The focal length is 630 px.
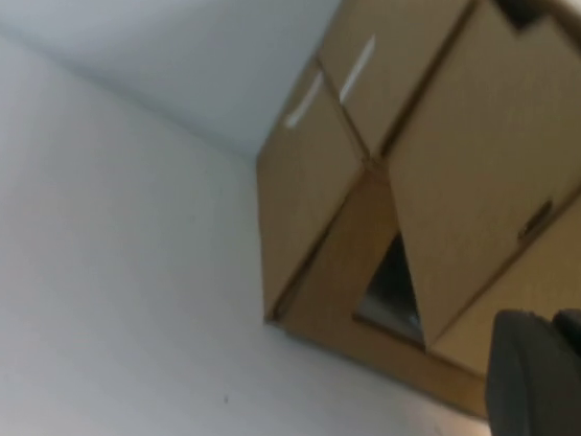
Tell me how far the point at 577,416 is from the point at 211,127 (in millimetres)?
737

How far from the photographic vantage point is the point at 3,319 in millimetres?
359

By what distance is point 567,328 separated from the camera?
0.345ft

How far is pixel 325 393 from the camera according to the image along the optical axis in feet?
1.466

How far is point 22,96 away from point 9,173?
0.163m

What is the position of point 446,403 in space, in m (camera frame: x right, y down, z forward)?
(0.128, 0.152, 0.519)

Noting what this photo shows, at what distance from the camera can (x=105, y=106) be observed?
0.716 meters

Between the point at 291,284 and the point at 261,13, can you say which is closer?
the point at 291,284

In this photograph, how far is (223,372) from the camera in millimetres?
411

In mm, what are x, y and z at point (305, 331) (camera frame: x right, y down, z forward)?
(12, 87, 486)

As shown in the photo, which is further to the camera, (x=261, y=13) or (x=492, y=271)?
(x=261, y=13)

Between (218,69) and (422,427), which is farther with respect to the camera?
(218,69)

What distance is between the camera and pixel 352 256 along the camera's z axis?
18.21 inches

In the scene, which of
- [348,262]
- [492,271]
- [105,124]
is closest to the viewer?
[492,271]

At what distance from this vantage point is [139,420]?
34.2 cm

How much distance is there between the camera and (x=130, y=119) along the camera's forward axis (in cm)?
71.7

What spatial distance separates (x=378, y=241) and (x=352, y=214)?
0.029 meters

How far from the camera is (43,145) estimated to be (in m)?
0.561

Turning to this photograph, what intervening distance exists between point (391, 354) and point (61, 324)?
0.250m

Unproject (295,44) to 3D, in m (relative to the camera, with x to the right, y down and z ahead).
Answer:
(0.006, -0.205, 0.752)

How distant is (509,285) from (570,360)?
0.722 ft

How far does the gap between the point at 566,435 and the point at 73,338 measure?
339 mm

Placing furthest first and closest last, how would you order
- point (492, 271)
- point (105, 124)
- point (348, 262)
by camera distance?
point (105, 124) > point (348, 262) > point (492, 271)
